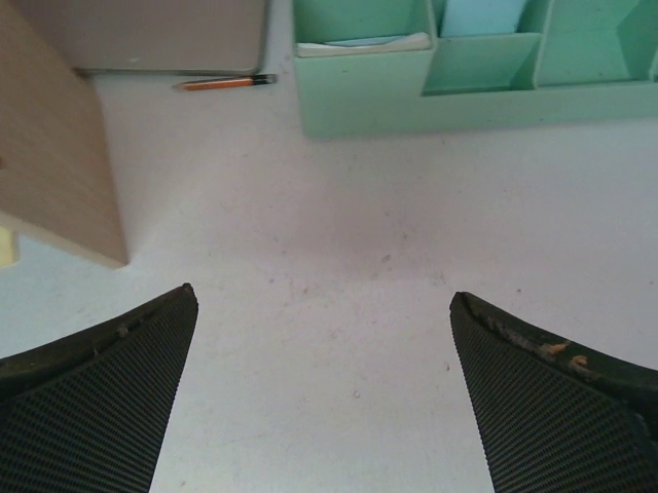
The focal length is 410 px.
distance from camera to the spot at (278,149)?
0.319 meters
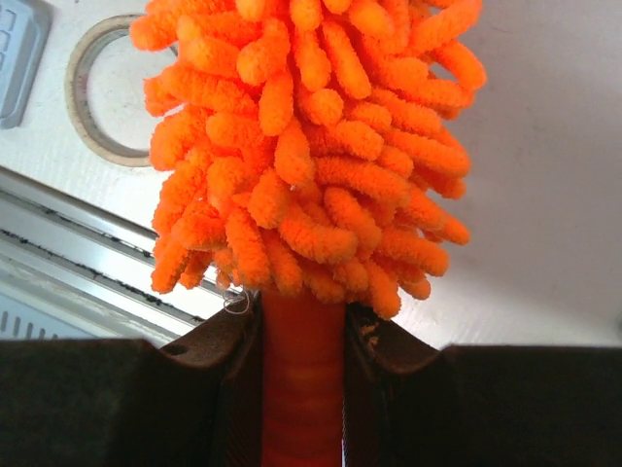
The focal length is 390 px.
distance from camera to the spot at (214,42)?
0.085 meters
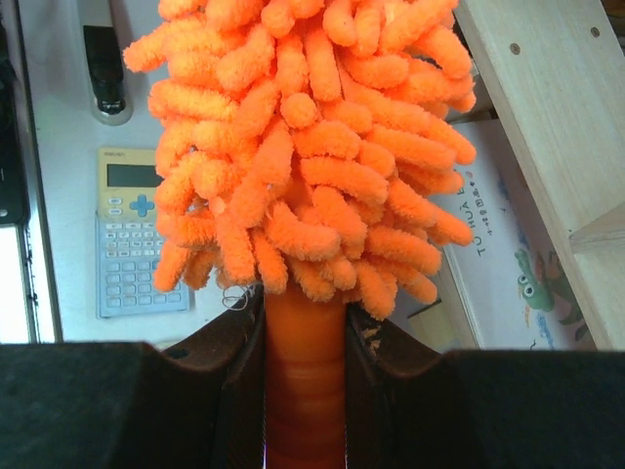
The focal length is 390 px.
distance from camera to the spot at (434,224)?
0.103 meters
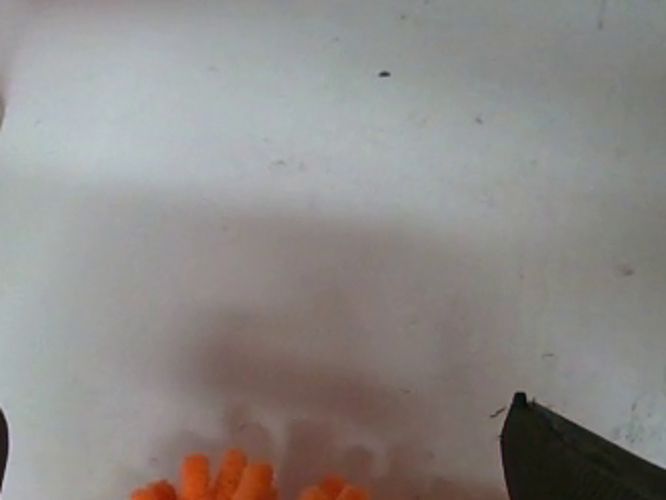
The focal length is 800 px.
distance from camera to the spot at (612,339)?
0.217 meters
